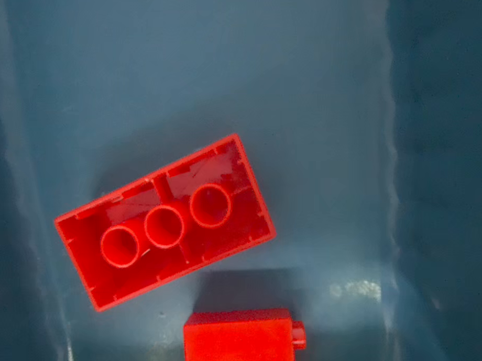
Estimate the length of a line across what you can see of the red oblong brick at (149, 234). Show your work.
Physical size ≈ 6.4 cm
Edges: (77, 269), (257, 184)
Size in pixels = √((257 - 77)² + (269 - 184)²) = 199 px
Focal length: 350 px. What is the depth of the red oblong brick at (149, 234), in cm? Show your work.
Depth = focal length · physical size / size in pixels = 350 · 6.4 / 199 = 11.3 cm
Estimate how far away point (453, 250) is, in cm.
10.0
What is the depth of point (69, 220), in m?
0.114
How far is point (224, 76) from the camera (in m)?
0.124
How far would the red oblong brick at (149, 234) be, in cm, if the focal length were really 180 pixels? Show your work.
Depth = focal length · physical size / size in pixels = 180 · 6.4 / 199 = 5.8 cm
